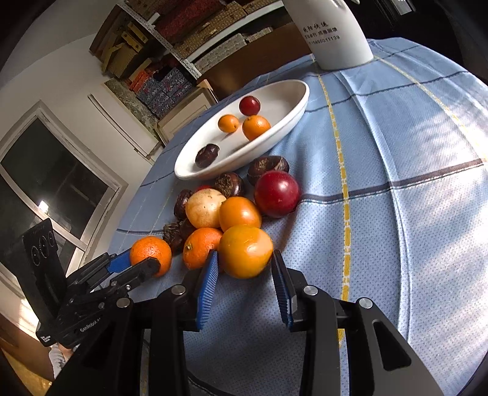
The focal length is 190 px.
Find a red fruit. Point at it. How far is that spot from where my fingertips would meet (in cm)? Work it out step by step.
Where the fingertips would meet: pixel (247, 259), depth ≈ 12.9 cm
Red fruit: pixel (277, 191), depth ≈ 14.4 cm
Forward = object depth − fingertip depth = 14.4 − 12.9 = 1.5 cm
Right of the fingertips ≈ 2.3 cm
Down from the fingertips ≈ -4.9 cm
Distance = √(forward² + right² + down²) = √(1.5² + 2.3² + (-4.9)²) = 5.6 cm
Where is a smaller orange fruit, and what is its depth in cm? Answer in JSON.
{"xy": [204, 239], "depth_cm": 15.0}
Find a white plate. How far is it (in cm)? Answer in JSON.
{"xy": [283, 100], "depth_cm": 29.1}
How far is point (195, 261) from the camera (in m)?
0.146
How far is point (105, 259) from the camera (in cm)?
17.3
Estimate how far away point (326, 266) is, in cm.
11.3
